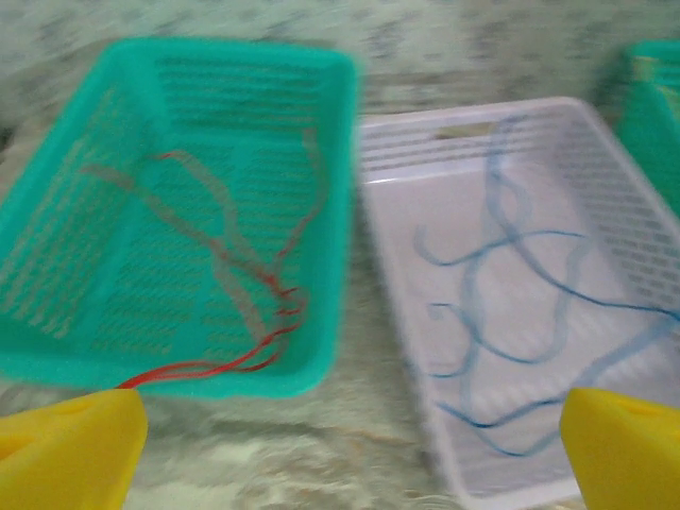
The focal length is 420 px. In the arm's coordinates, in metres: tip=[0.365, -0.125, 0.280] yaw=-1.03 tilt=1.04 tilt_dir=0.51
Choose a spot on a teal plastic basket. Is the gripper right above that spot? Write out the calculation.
Teal plastic basket: at (244, 58)
Where the gripper would land: (333, 499)
Offset right in the picture ≈ -0.101 m
Offset up in the picture ≈ 0.389 m
Picture right, in the arm's axes = (cos(yaw), sin(yaw)) = (cos(-1.03), sin(-1.03)) = (0.515, -0.857)
Picture up, in the arm's axes = (-sin(yaw), cos(yaw)) = (0.857, 0.515)
Move = offset right × picture right + offset up × picture up = -0.101 × (0.515, -0.857) + 0.389 × (0.857, 0.515) = (0.281, 0.287) m
Target = tip + move = (0.365, -0.125) + (0.281, 0.287) = (0.646, 0.162) m
Length of the move = √(0.281² + 0.287²) = 0.402 m
Lined up (within 0.02 m)? 0.402 ≥ 0.02, so no
